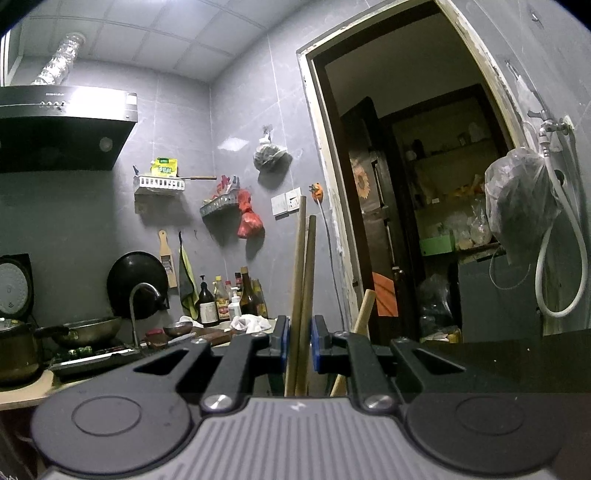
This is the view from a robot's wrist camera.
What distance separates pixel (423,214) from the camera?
The depth is 2013 millimetres.
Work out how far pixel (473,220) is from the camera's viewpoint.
About 1756 millimetres from the camera.
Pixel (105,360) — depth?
Approximately 619 millimetres.
